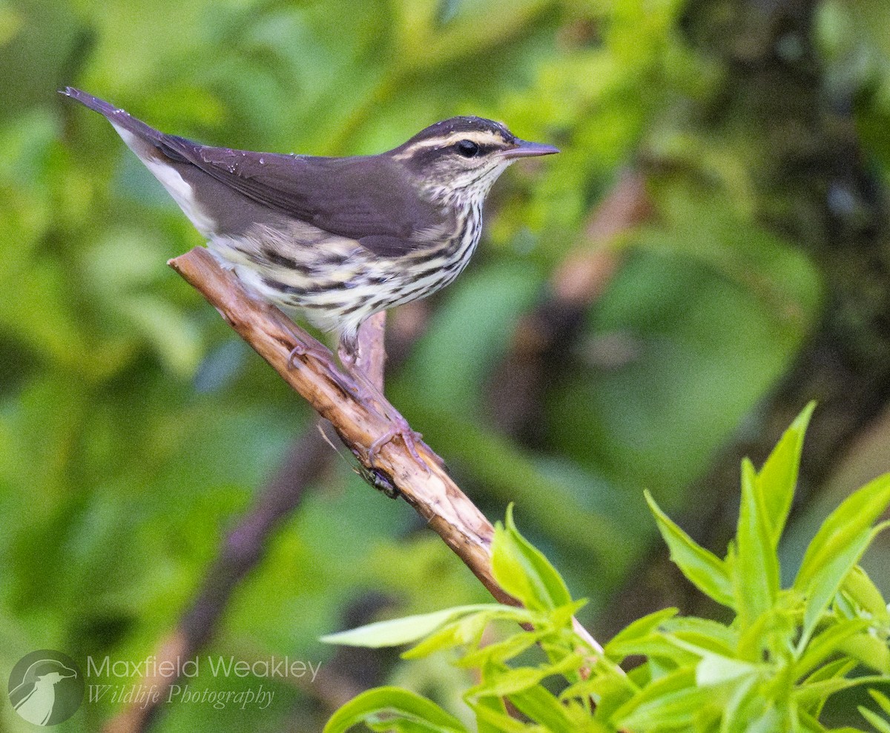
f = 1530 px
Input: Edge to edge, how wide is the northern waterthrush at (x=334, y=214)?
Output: 5.9 cm
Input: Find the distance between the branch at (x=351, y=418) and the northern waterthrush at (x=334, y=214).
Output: 8.2 cm
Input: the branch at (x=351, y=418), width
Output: 1.4 cm
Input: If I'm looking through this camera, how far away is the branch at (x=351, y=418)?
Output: 37.7 cm
